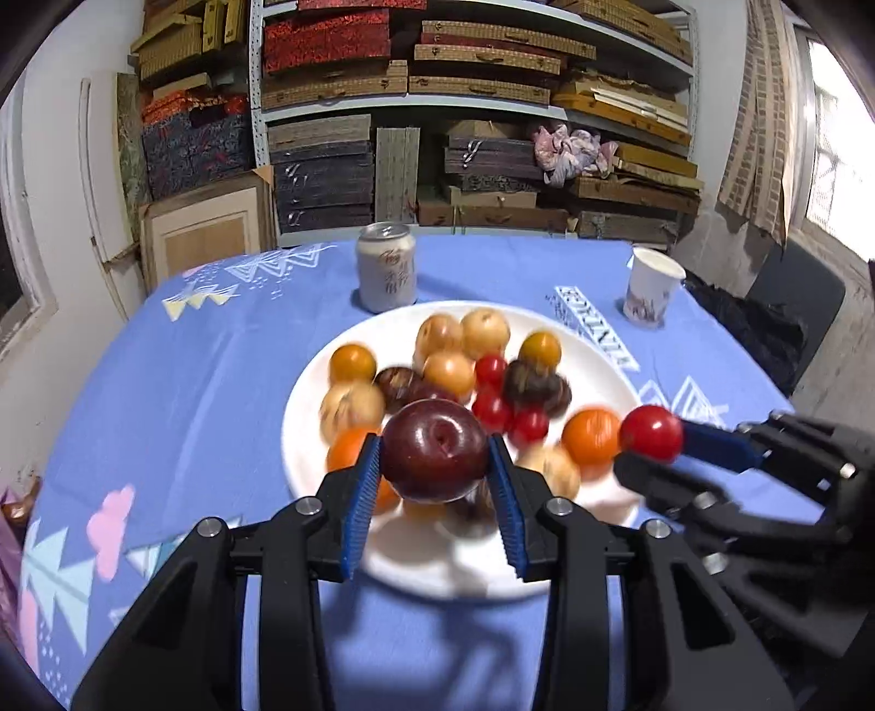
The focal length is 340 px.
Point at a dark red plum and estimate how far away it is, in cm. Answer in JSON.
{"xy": [438, 471], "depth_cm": 10.4}
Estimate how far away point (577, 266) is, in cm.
48.5
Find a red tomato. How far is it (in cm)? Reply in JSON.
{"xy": [651, 430], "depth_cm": 11.6}
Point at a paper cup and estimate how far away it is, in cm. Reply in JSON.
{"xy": [651, 287], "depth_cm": 32.8}
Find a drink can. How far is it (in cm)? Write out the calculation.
Position in the image: (386, 268)
Endpoints: (356, 267), (415, 266)
Span in the image = √((415 - 356)² + (267 - 266)²) = 59 px
True span ≈ 6.3 cm
Depth = focal length · true span / span in the image = 340 · 6.3 / 59 = 36.3 cm
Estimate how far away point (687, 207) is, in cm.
110.5
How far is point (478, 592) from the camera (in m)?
0.127
